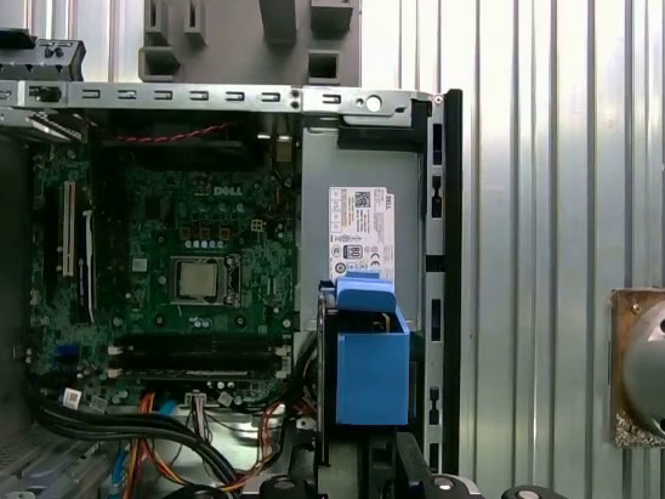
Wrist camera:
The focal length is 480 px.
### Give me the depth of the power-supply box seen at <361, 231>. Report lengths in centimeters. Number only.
31.3

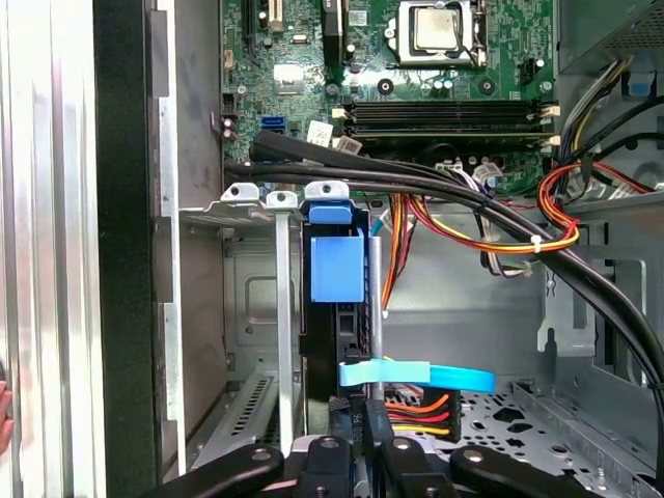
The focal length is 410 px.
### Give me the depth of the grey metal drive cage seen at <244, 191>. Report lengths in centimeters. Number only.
16.2

